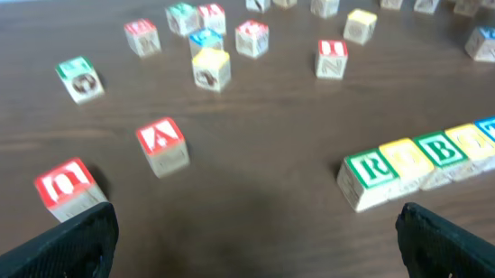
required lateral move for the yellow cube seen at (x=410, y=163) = Right
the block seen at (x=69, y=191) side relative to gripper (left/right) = Left
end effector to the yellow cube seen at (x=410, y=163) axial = 10cm
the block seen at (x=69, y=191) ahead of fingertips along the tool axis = 8cm
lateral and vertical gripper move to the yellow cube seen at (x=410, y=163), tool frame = 11cm to the right, then 5cm down
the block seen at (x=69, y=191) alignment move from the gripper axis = 12cm to the left, then 6cm down
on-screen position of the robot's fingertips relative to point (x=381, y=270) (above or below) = Above
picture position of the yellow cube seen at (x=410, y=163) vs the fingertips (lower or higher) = Higher
